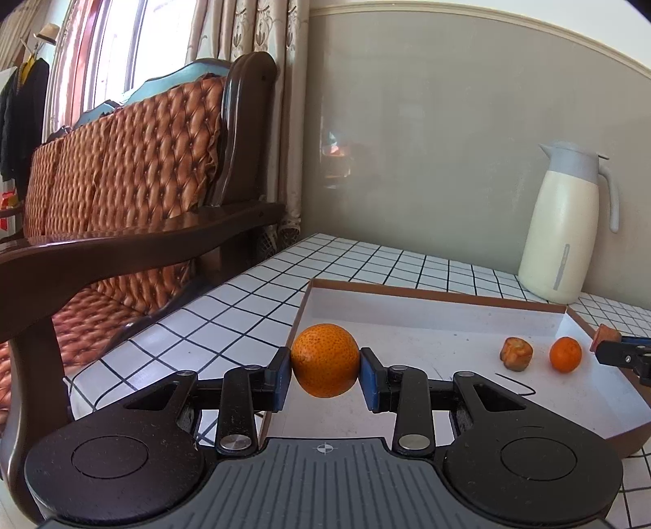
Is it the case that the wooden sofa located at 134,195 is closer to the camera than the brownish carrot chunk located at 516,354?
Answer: No.
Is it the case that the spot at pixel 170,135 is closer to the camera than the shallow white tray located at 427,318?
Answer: No.
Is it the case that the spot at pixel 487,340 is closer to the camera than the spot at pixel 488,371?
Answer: No.
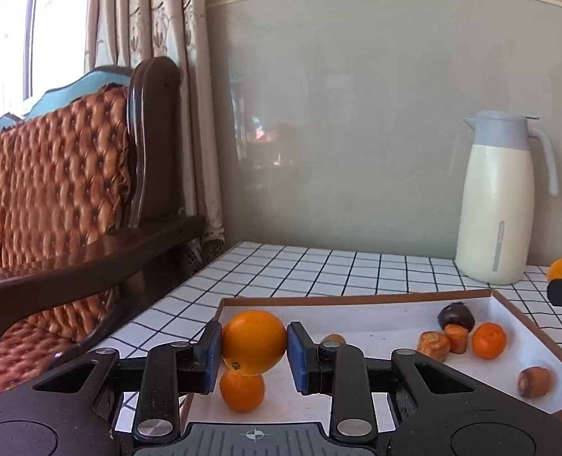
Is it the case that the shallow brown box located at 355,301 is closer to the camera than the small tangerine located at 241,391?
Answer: No.
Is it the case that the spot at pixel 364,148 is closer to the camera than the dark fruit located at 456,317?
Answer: No.
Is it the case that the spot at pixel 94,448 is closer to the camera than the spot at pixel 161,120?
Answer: Yes.
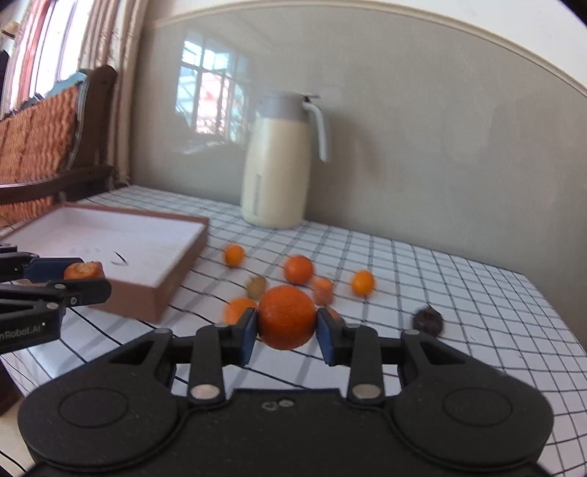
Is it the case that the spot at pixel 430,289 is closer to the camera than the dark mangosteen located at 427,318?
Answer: No.
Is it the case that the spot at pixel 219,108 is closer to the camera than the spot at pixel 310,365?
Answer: No.
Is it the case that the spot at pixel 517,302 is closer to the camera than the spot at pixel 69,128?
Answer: Yes.
